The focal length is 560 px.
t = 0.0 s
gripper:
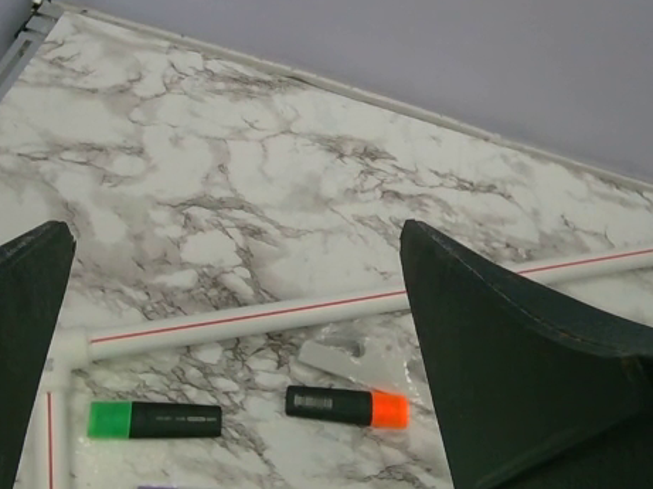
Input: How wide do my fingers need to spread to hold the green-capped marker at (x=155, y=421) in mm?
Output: 26
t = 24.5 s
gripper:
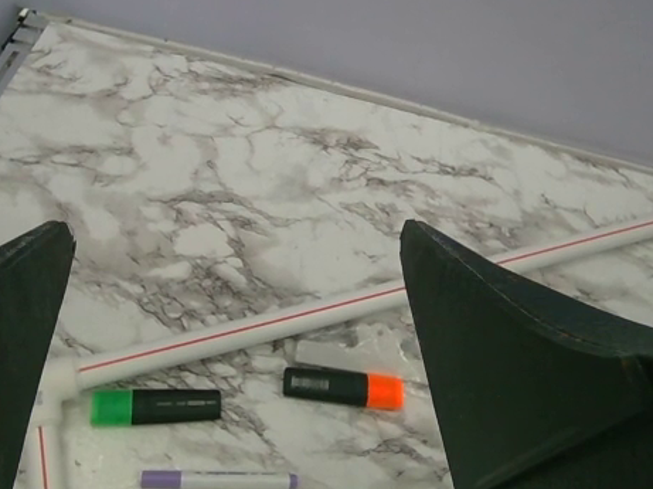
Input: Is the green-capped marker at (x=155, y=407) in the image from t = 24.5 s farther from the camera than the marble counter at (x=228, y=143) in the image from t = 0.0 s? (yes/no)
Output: no
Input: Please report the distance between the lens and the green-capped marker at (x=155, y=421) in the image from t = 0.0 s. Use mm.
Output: 435
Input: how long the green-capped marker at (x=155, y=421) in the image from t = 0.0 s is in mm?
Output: 103
